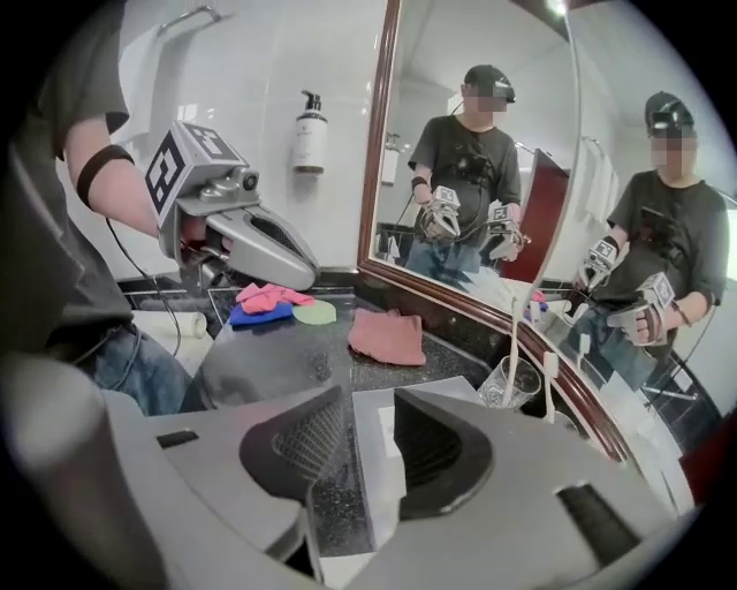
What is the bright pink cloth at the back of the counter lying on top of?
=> A blue cloth
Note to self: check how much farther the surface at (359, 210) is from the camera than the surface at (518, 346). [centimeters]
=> 14.2 centimeters
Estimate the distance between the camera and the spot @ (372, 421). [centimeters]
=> 19.5 centimeters
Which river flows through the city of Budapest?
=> The Danube
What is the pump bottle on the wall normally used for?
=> It is used to dispense liquid such as soap or lotion.
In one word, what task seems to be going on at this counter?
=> Tidying
